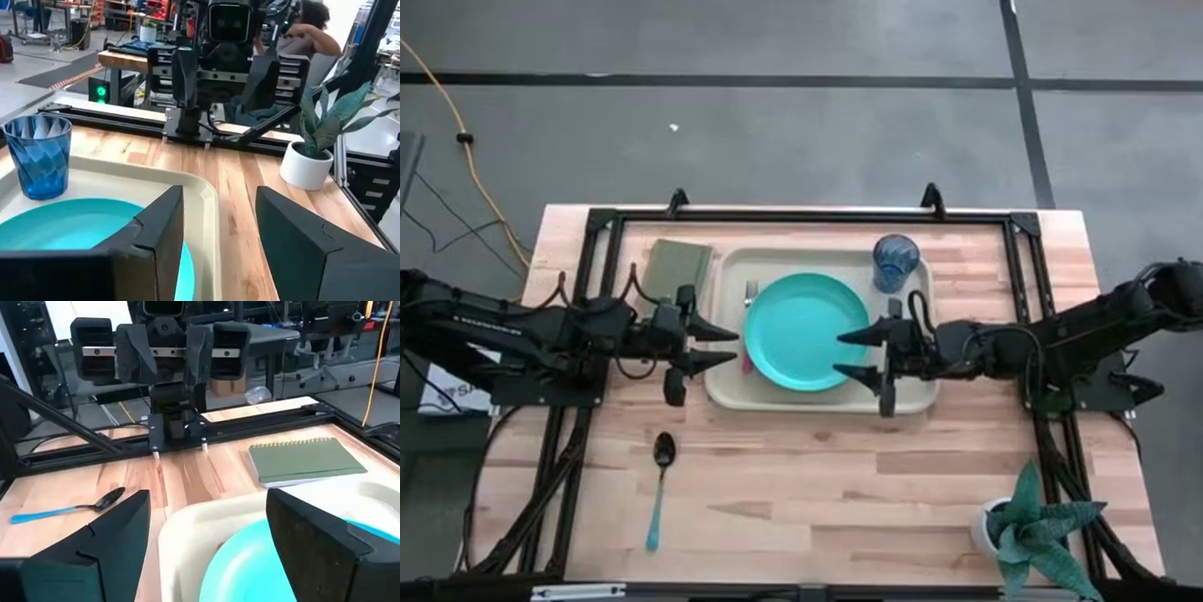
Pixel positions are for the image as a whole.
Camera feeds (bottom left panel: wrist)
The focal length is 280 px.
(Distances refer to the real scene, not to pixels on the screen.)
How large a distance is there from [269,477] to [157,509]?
19.8cm

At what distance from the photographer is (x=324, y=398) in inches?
122.26

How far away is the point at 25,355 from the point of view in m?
3.021

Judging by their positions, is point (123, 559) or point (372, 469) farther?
point (372, 469)

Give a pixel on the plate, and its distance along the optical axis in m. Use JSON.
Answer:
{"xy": [266, 567], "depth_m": 0.324}

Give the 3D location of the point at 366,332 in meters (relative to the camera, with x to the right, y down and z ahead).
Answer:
(1.298, -0.931, 2.230)

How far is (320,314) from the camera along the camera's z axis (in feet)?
6.635

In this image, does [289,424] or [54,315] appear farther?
[54,315]

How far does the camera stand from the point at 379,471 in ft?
1.573

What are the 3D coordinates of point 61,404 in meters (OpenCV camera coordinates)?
(-1.783, -0.603, 3.462)

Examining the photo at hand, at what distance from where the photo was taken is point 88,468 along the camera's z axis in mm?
573

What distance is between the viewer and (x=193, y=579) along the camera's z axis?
1.078 feet

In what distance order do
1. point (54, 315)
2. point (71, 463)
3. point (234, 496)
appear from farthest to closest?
1. point (54, 315)
2. point (71, 463)
3. point (234, 496)

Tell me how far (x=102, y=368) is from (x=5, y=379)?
0.317 m

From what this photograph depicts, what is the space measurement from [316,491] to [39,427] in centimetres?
327.3

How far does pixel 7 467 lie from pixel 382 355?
4.481 meters

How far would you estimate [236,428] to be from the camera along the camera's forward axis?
2.117 feet

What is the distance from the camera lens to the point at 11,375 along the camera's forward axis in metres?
2.812
